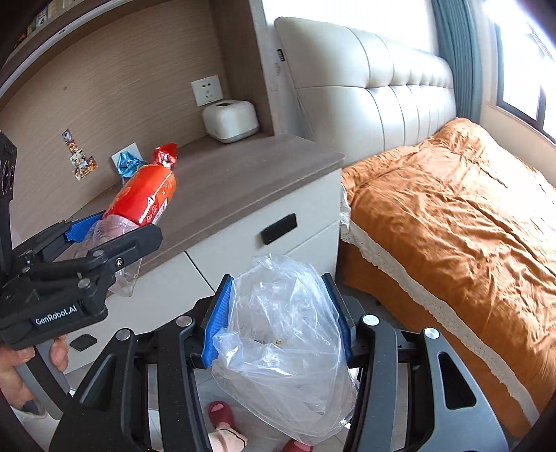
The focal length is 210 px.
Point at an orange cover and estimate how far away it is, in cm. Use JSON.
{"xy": [450, 208], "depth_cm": 57.3}
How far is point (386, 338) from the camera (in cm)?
6.1
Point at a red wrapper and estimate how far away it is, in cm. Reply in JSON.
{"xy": [143, 198], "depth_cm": 12.7}
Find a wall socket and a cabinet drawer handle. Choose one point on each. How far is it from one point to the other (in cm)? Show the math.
Wall socket: at (207, 90), depth ≈ 51.3 cm
Cabinet drawer handle: at (282, 226), depth ≈ 38.8 cm
Offset across the image ≈ 46.1 cm
Depth offset = 51.3 − 38.8 = 12.5 cm
Distance = √(offset across the image² + depth offset²) = √(46.1² + 12.5²) = 47.8 cm
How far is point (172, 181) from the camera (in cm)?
14.9
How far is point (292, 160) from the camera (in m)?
0.378
